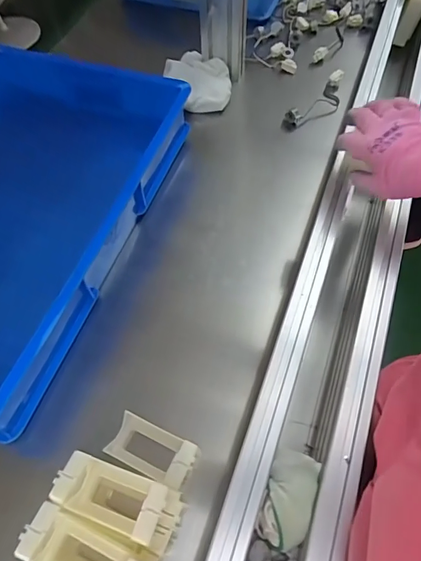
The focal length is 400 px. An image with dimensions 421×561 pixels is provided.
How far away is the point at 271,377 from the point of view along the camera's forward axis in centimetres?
41.6

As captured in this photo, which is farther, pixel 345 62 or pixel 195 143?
pixel 345 62

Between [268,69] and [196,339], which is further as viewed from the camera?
[268,69]

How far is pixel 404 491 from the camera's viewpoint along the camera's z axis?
0.27m

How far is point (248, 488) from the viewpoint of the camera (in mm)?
369

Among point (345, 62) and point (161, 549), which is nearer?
point (161, 549)

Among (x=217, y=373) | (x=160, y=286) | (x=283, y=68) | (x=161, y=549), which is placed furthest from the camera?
(x=283, y=68)

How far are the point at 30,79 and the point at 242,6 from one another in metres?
0.41

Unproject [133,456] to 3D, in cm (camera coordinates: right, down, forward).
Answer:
(-9.0, 20.6, 47.2)

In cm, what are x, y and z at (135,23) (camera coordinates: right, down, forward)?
(-20.1, -68.9, 108.2)

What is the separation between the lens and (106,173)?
77.1 cm

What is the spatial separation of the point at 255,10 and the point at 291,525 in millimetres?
1028

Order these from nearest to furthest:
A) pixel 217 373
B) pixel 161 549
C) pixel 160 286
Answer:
1. pixel 161 549
2. pixel 160 286
3. pixel 217 373

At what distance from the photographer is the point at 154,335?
71.8 centimetres

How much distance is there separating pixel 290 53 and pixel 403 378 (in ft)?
2.50

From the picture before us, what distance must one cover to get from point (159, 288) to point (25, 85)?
1.457ft

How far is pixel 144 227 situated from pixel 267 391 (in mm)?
369

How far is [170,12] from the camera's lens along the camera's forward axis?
3.310ft

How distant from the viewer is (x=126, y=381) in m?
0.70

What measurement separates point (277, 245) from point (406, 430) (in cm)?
48.9

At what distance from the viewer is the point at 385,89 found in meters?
0.89

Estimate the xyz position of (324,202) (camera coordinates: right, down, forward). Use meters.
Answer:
(0.147, -0.100, 0.518)

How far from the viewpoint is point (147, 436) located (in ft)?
1.60
